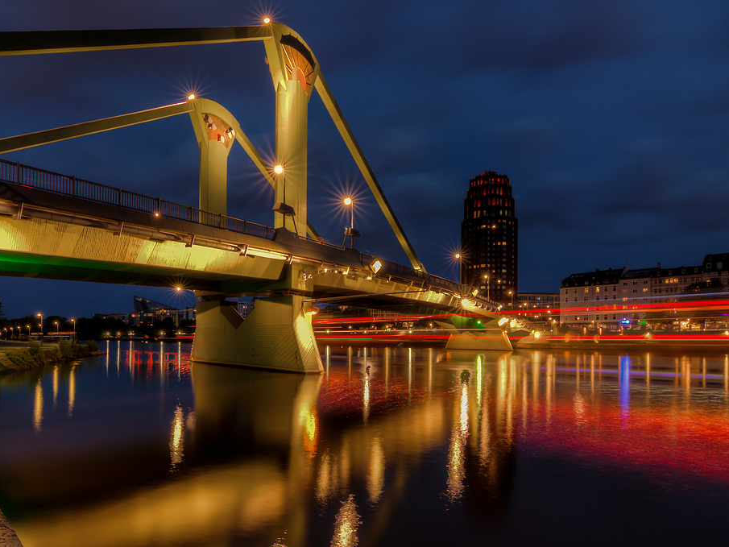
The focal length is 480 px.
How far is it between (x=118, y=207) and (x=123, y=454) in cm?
1340

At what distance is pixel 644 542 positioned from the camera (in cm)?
684

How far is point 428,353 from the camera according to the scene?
62783 millimetres

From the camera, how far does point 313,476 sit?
9698 millimetres

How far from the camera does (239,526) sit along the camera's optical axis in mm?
7129

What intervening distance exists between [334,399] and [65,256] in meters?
13.4

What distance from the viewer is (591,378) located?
105ft

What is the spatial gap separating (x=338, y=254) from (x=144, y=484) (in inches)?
1025

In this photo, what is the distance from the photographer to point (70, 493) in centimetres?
872

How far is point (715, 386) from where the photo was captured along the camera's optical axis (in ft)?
90.0

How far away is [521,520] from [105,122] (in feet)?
130

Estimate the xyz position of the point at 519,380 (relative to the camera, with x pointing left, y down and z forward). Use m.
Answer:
(-9.60, 6.62, 29.85)

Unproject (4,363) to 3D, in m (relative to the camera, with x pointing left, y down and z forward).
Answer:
(26.00, 6.52, 34.77)

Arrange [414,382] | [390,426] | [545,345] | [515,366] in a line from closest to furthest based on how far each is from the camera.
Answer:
[390,426] < [414,382] < [515,366] < [545,345]

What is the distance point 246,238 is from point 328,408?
12215 mm

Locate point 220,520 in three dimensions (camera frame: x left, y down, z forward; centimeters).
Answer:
(221, 378, 739)

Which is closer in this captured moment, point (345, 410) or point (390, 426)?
point (390, 426)

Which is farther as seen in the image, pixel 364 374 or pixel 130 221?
pixel 364 374

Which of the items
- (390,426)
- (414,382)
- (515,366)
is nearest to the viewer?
(390,426)

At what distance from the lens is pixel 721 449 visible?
40.6 feet

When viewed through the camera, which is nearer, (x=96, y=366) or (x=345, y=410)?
(x=345, y=410)

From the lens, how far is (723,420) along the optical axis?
16.8 m

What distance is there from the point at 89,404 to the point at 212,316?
64.2ft
